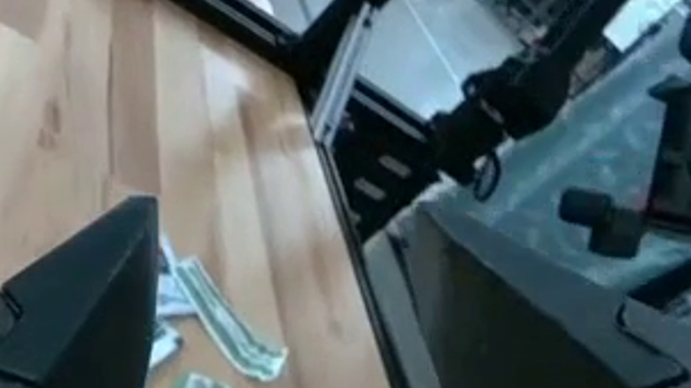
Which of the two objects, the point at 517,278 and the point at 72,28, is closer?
the point at 517,278

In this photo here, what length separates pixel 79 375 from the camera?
0.217 ft

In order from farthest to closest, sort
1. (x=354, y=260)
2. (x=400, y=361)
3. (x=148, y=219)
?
(x=354, y=260)
(x=400, y=361)
(x=148, y=219)

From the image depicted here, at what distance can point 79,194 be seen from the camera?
1.351 feet

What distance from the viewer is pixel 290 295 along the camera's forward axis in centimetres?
50.4

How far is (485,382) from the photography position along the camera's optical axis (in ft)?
0.296

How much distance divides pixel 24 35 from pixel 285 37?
34.4 centimetres

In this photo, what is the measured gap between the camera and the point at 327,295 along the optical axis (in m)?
0.540

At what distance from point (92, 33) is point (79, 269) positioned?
51.3cm

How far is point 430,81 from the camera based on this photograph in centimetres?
406.0

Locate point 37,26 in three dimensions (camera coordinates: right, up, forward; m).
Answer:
(-0.218, 0.118, 0.493)

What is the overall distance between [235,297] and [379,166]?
0.435 m

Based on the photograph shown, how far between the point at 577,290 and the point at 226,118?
1.801 feet

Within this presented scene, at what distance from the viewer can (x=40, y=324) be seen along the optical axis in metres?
0.066

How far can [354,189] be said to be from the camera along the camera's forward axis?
88.0 centimetres

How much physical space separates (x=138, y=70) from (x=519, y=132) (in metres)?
0.488

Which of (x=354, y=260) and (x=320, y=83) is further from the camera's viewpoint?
(x=320, y=83)

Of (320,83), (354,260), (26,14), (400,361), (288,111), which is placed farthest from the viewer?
(320,83)

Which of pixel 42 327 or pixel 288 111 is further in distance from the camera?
pixel 288 111

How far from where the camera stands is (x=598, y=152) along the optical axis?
2.374 meters

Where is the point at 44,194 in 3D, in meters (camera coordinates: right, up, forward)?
(-0.165, -0.001, 0.390)

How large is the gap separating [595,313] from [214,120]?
1.766 feet

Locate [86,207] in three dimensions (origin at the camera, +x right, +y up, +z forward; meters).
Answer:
(-0.147, -0.008, 0.406)
